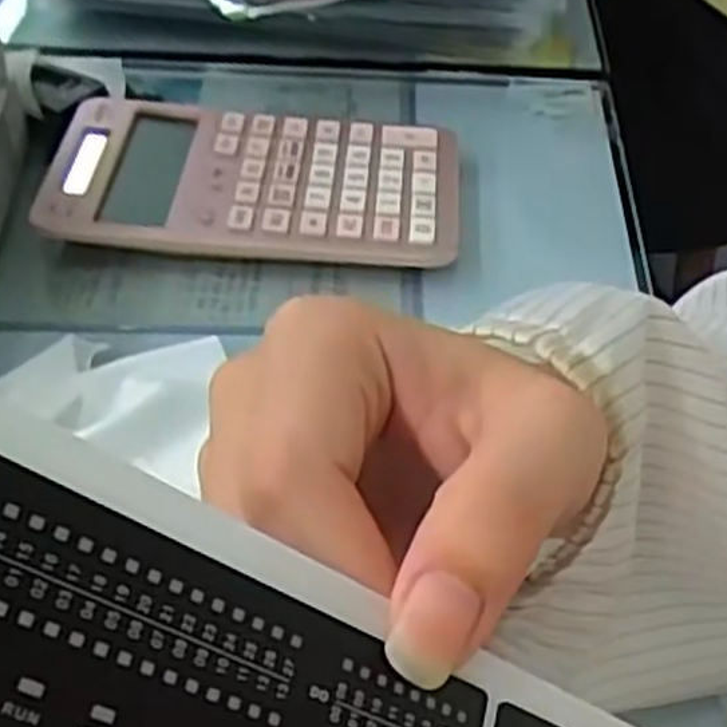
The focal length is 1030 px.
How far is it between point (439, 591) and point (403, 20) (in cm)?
47.3

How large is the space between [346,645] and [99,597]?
4.1cm

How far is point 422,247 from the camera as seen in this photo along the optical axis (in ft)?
1.46

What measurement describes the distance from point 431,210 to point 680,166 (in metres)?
0.63

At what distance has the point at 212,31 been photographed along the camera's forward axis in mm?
589

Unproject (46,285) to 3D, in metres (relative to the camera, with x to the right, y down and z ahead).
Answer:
(-0.131, -0.030, 0.453)

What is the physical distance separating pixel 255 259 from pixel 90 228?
0.07 meters

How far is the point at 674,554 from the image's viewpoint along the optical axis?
0.27 metres

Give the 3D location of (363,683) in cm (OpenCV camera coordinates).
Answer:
(0.0, 5.1, 16.1)

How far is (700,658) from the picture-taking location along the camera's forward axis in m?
0.28

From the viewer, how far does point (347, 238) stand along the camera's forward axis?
1.466ft

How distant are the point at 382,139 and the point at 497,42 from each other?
12.0cm

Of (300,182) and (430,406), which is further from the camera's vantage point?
(300,182)

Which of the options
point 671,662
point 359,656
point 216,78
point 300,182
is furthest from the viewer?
point 216,78

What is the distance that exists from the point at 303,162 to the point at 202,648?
36.5 centimetres

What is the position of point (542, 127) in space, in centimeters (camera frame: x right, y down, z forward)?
(9.4, -11.9, 55.1)

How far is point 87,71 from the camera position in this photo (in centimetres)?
54.3

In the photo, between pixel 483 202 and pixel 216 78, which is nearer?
pixel 483 202

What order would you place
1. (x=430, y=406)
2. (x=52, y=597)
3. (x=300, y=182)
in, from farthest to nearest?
(x=300, y=182), (x=430, y=406), (x=52, y=597)

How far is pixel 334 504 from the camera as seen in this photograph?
6.82 inches

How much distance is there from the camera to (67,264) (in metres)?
0.46

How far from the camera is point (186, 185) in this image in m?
0.47

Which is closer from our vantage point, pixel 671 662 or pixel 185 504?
pixel 185 504
